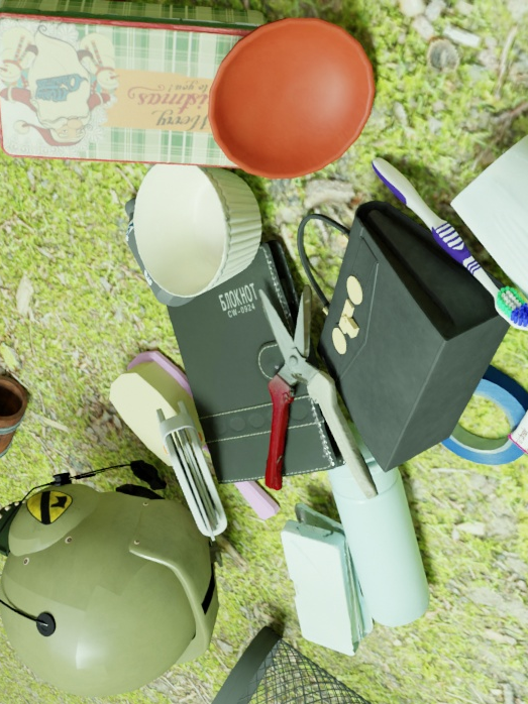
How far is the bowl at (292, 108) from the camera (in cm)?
67.0
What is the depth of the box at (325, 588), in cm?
97.5
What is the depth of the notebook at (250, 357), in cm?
85.4
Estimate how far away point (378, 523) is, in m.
0.85
